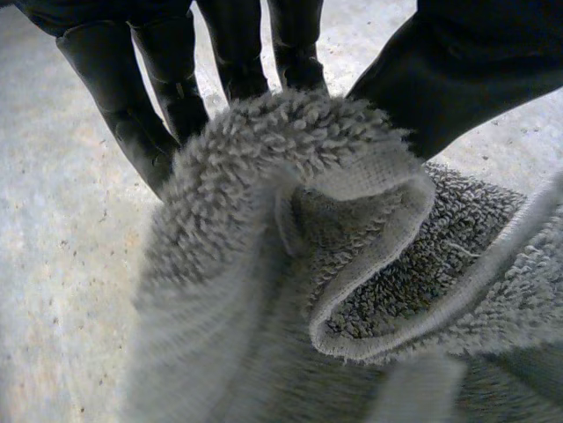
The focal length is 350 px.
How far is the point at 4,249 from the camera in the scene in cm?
63.1

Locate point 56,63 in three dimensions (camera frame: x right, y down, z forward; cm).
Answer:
(-62.3, -41.8, 94.5)

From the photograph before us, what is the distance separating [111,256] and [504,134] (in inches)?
31.65

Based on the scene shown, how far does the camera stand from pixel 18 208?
0.679 meters

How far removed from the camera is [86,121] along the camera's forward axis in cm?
80.3

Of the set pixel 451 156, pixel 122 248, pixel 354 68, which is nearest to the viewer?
pixel 122 248

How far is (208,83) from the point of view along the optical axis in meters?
0.841

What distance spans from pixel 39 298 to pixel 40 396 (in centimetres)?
15.7

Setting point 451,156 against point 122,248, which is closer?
point 122,248

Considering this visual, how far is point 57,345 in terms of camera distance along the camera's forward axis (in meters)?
0.532

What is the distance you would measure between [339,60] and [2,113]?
2.771 feet

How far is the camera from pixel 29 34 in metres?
1.025

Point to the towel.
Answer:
[290,265]

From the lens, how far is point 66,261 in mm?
607

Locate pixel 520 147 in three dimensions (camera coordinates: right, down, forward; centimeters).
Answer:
(47.9, -13.5, 68.9)

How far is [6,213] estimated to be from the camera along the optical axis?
0.675m

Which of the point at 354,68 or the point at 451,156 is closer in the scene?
the point at 451,156

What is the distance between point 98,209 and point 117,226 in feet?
0.214
